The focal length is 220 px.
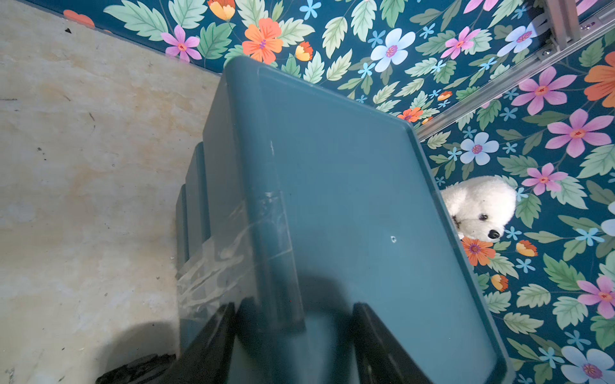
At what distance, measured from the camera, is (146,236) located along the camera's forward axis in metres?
0.249

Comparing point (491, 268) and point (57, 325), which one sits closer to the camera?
point (57, 325)

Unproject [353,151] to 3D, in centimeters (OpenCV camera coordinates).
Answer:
(3.8, -2.7, 14.6)

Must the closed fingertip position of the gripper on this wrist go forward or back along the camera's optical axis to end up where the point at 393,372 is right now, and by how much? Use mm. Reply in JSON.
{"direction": "back", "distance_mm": 37}

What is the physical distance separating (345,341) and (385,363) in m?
0.027

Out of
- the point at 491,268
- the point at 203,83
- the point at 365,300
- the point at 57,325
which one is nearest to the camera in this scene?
the point at 365,300

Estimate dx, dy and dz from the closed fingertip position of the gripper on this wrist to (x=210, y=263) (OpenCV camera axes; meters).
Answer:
(-0.051, -0.012, 0.030)

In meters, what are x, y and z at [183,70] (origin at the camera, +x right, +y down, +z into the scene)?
(-0.195, -0.197, 0.365)

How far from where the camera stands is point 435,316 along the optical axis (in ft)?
0.426

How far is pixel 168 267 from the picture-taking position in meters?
0.250

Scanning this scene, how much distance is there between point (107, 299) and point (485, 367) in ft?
1.053

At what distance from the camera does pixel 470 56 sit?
1.647ft

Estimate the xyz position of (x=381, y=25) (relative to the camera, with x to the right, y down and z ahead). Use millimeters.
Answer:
(161, -300, 408)

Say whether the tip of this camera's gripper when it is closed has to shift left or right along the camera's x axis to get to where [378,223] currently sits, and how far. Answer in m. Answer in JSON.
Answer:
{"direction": "right", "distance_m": 0.050}

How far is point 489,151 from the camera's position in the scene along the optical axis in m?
0.599

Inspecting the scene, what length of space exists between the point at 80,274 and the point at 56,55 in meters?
0.261

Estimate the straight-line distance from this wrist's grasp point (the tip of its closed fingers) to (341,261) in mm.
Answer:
30

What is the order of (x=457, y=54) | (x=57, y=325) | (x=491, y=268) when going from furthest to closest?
(x=491, y=268), (x=457, y=54), (x=57, y=325)

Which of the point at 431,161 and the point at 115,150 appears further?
the point at 431,161

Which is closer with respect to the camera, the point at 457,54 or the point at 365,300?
the point at 365,300

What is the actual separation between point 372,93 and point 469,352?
539mm

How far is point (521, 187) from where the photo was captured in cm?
54.6

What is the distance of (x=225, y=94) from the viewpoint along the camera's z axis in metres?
0.118

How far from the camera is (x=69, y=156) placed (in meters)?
0.237

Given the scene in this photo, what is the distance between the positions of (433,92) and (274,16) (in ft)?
1.537

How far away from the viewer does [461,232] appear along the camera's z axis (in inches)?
18.78

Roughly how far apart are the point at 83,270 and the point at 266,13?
41.1 cm
